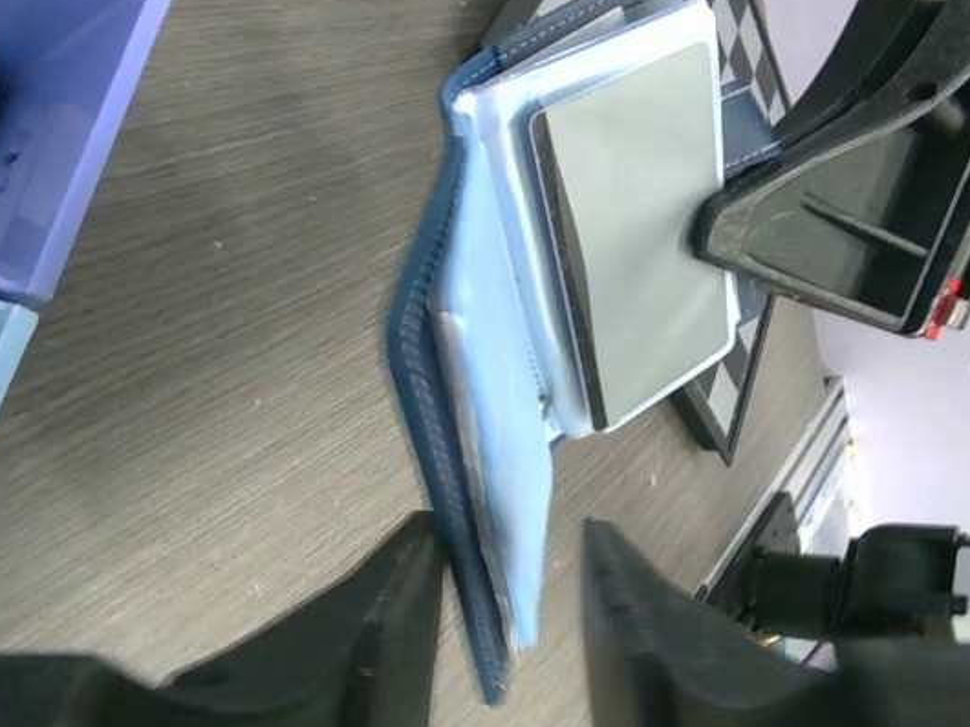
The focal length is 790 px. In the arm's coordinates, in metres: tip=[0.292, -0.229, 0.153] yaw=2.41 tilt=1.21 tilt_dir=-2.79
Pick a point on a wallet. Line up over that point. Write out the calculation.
Wallet: pixel (474, 418)
Going straight down, the gripper lands at: (143, 519)
Offset right in the picture ≈ -0.023 m (as if seen from straight overhead; perspective puts the point's pixel right of the landing spot)
Offset up in the picture ≈ 0.017 m
Picture right, in the arm's axes = (cos(yaw), sin(yaw)) = (cos(2.41), sin(2.41)) = (-0.744, 0.668)
Picture up, in the arm's axes = (-sin(yaw), cos(yaw)) = (-0.668, -0.744)
Move = offset right * picture right + offset up * picture up = -0.023 * (-0.744, 0.668) + 0.017 * (-0.668, -0.744) = (0.006, -0.028) m
Target = tip + move = (0.292, -0.229) + (0.006, -0.028) = (0.298, -0.257) m
Length of the move = sqrt(0.006^2 + (-0.028)^2) = 0.029 m
Lined up before moving (within 0.02 m)? 0.029 >= 0.02, so no
